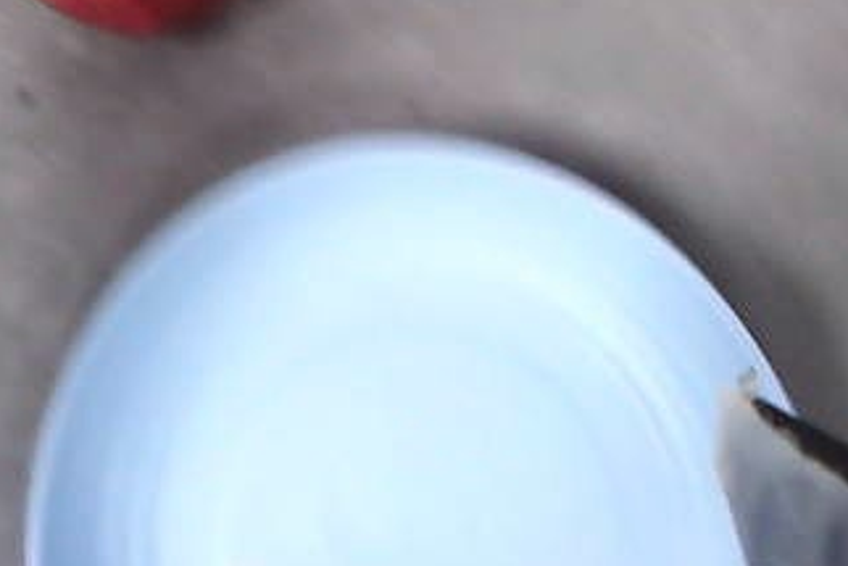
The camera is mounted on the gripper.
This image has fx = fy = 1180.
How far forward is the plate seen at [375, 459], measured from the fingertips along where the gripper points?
Approx. 6.1 in.
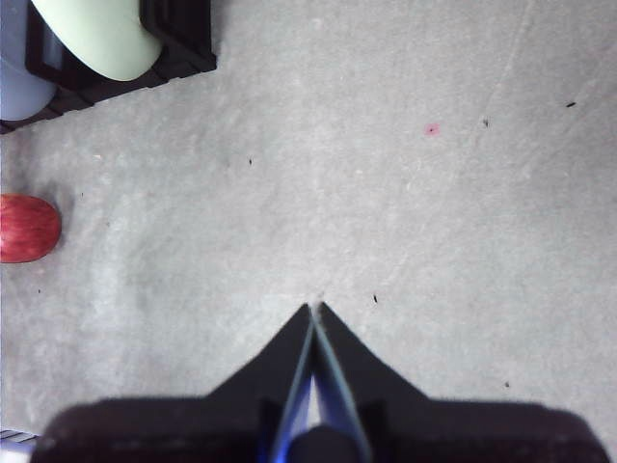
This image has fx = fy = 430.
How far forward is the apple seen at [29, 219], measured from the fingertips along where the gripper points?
Approx. 11.9 in.
